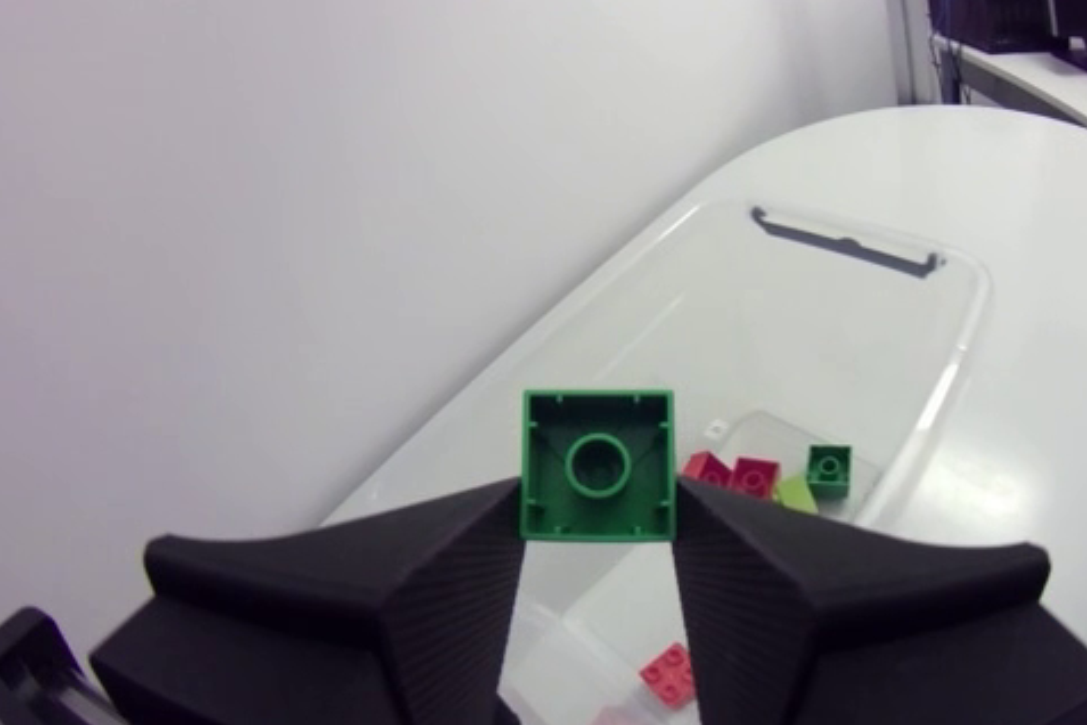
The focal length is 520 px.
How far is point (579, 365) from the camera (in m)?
0.280
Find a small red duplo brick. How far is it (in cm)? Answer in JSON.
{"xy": [666, 673], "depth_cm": 25.7}
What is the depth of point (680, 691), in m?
0.245
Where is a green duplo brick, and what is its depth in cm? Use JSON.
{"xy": [595, 432], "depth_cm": 11.0}
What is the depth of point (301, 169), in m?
0.370
